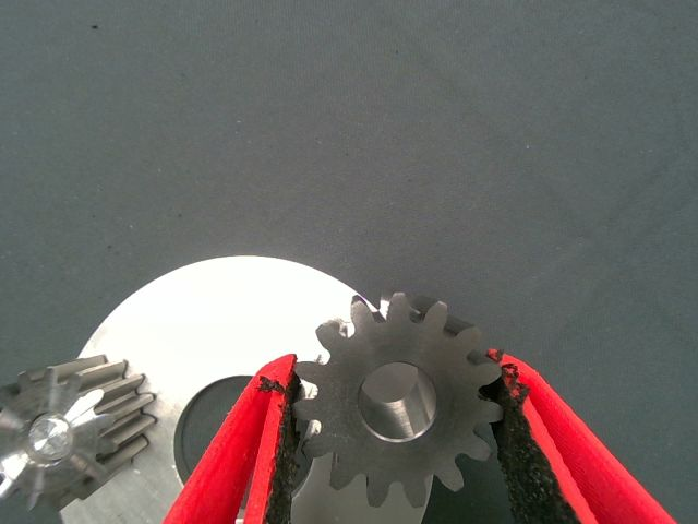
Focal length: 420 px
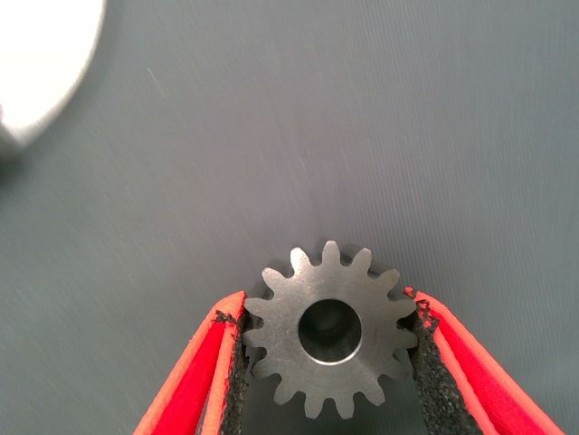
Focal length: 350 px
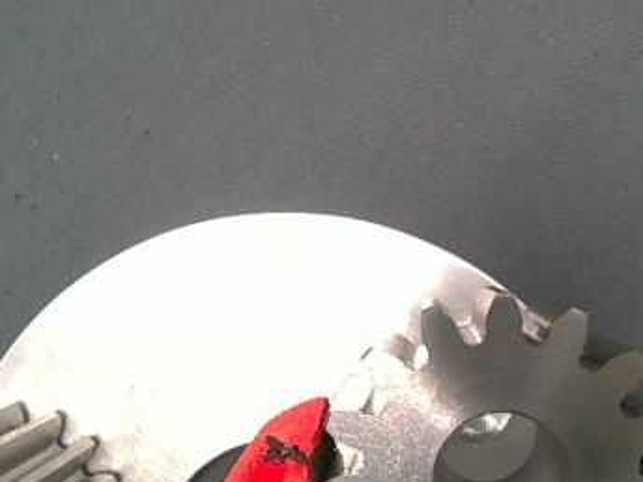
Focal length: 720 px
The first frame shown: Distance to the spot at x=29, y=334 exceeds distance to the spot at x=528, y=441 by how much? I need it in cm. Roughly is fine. 9 cm
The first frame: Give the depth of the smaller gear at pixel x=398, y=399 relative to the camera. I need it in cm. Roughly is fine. 10 cm
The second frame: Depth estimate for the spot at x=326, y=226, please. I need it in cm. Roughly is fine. 11 cm
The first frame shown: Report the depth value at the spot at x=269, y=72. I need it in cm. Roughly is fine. 17 cm
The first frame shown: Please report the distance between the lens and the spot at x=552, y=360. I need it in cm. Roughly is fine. 16 cm
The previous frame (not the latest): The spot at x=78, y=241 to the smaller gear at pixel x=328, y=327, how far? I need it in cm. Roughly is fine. 8 cm
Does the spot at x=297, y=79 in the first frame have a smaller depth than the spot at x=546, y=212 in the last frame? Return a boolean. false
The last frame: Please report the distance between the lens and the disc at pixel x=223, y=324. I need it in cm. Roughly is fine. 14 cm
